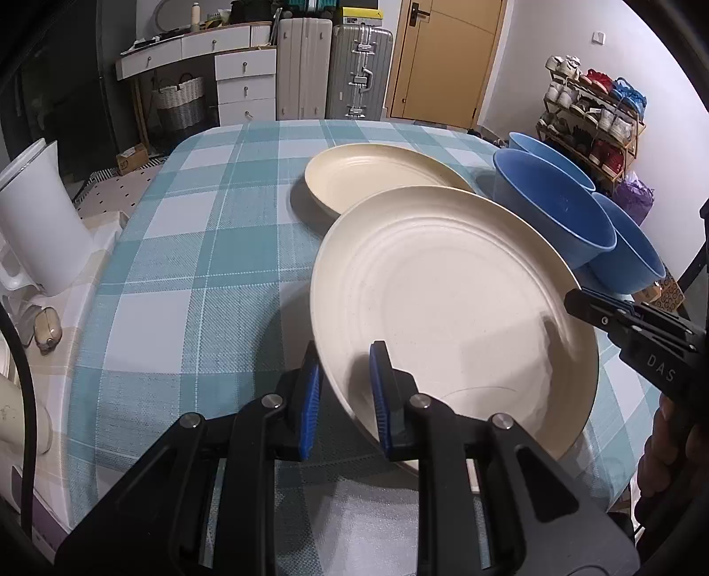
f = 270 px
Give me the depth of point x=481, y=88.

79.1 inches

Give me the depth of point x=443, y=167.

13.2 inches

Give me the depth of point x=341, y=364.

4.9 inches

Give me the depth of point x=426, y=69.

72.8 inches

